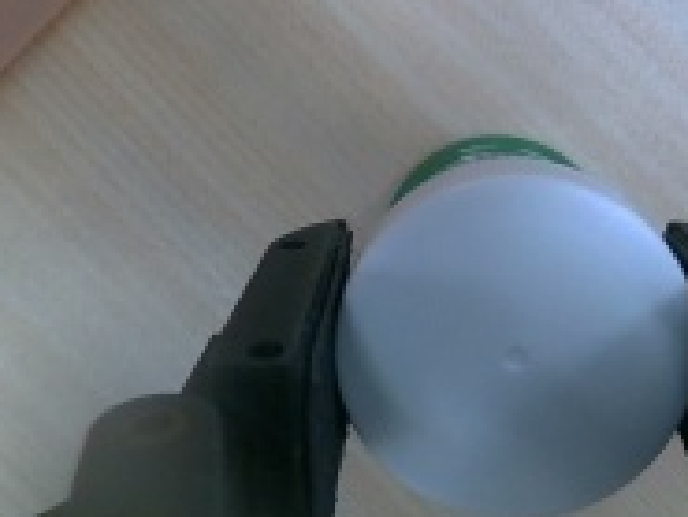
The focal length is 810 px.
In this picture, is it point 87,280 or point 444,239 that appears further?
point 87,280

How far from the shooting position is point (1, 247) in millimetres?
153

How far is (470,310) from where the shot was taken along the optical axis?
0.251 ft

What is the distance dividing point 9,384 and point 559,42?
4.66 inches

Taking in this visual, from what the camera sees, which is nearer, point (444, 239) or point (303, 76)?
point (444, 239)

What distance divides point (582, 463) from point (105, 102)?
104mm

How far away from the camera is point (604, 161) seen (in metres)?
0.135

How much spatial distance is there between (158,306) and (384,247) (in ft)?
0.273

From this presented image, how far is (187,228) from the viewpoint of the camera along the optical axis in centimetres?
14.8

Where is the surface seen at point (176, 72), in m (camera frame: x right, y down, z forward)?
(-0.028, -0.032, 0.142)

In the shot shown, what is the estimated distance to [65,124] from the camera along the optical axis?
146 mm

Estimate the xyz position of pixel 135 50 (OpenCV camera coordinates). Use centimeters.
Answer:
(-3.5, -3.6, 14.2)

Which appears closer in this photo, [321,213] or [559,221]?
[559,221]

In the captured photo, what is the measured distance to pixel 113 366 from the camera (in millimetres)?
156

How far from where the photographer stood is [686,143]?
0.432 feet

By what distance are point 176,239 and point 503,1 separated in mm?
71

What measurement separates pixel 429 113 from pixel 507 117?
13 mm

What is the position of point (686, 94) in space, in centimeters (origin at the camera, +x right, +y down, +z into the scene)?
(5.8, -2.8, 13.0)

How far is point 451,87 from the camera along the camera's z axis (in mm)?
135

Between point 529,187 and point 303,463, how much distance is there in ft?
0.107

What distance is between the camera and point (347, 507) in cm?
15.7
